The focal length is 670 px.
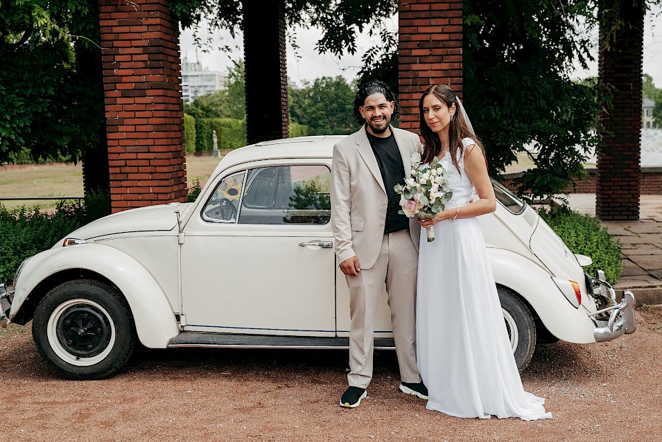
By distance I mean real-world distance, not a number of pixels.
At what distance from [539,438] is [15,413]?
3.55m

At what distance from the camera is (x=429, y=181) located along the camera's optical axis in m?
4.24

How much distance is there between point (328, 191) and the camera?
17.0 feet

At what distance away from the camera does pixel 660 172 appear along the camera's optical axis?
788 inches

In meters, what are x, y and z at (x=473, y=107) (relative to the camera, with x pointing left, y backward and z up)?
(-1.89, -8.86, 1.51)

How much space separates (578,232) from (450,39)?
283 cm

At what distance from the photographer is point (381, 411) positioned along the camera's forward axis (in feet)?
15.0

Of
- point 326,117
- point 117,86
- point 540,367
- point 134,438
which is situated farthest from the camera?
point 326,117

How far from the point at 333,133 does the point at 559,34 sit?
51.5 m

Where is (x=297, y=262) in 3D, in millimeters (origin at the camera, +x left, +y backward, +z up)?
(252, -5043, -317)

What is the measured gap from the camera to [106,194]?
1141cm

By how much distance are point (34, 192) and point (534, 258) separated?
2446cm

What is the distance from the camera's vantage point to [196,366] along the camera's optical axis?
5.68 metres

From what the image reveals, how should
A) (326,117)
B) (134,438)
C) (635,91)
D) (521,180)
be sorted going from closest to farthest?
(134,438)
(521,180)
(635,91)
(326,117)

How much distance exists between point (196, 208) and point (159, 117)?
9.99 feet

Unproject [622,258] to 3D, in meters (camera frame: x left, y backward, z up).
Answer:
(-4.04, -9.24, -0.52)

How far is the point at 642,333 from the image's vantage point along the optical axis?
638 centimetres

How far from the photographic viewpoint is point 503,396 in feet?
14.4

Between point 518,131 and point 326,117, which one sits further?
point 326,117

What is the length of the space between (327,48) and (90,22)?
12.4 feet

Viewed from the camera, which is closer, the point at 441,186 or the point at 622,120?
the point at 441,186

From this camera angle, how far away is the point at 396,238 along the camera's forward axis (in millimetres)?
4670

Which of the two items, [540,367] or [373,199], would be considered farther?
[540,367]
